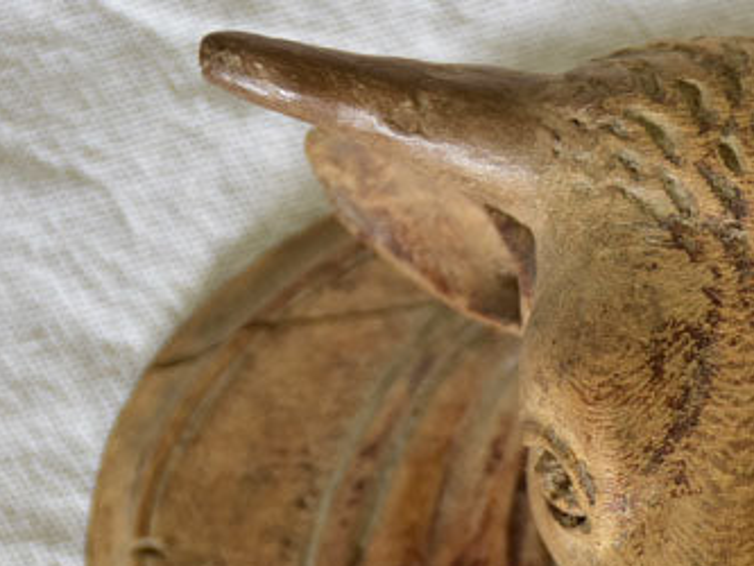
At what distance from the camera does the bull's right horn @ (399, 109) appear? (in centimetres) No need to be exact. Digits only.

44

